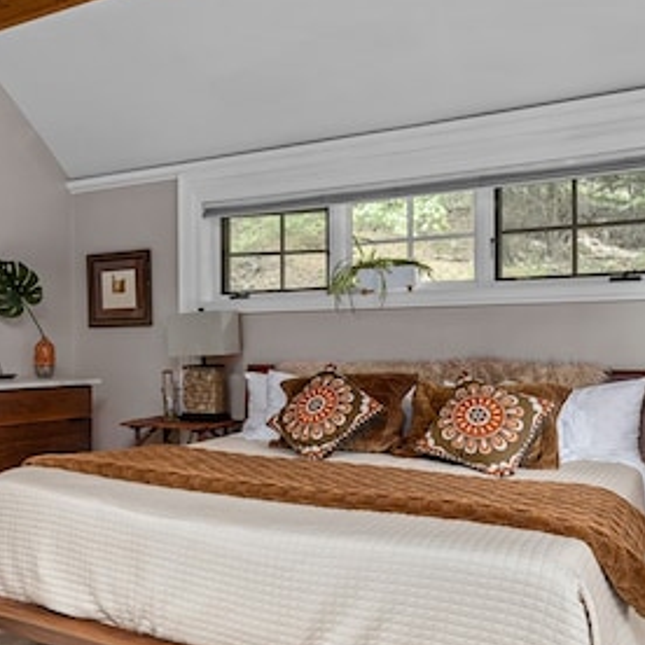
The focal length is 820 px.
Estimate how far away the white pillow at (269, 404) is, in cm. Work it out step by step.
Edge pixels: (271, 369), (252, 440)
True size ≈ 36.6 cm
Size in the image = √((271 − 252)² + (440 − 369)²) = 73 px
Distance = focal length × true size / size in the image = 820 × 36.6 / 73 = 411.1 cm
